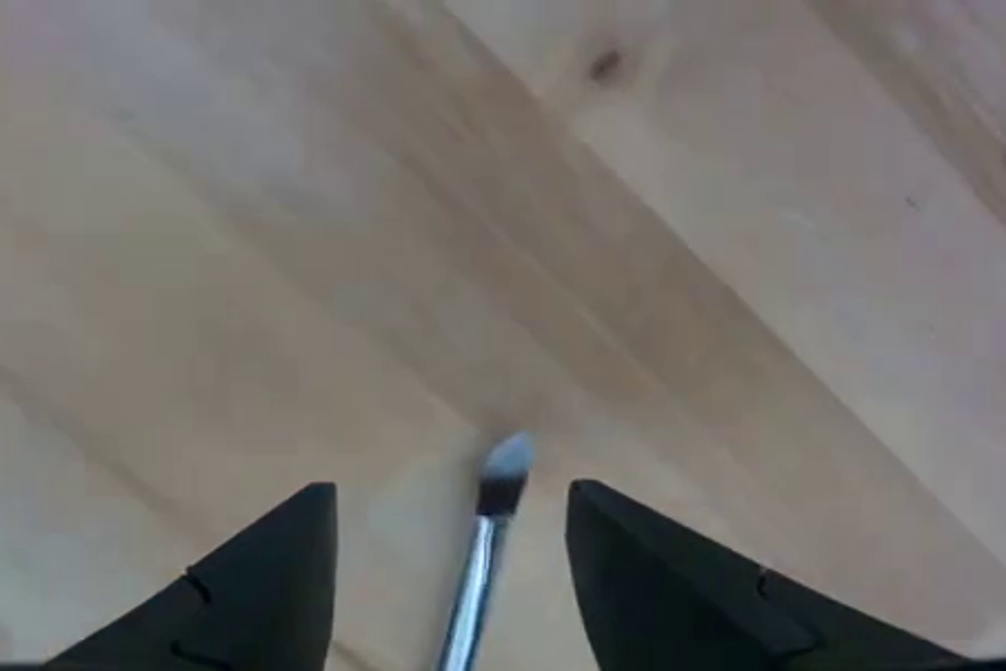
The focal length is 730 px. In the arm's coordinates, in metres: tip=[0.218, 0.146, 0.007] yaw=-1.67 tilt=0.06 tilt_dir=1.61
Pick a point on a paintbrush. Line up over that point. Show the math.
Paintbrush: at (509, 456)
Where the gripper would land: (468, 463)
Offset right in the image ≈ 0.007 m
Offset up in the image ≈ 0.001 m
Image right, in the arm's axes = (cos(yaw), sin(yaw)) = (cos(-1.67), sin(-1.67)) = (-0.099, -0.995)
Image up, in the arm's axes = (-sin(yaw), cos(yaw)) = (0.995, -0.099)
Move = offset right * image right + offset up * image up = 0.007 * (-0.099, -0.995) + 0.001 * (0.995, -0.099) = (0.000, -0.007) m
Goal = tip + move = (0.218, 0.146) + (0.000, -0.007) = (0.218, 0.139) m
Distance to move = sqrt(0.000^2 + (-0.007)^2) = 0.007 m
Lined up before the move (within 0.02 m)? 0.007 < 0.02, so yes
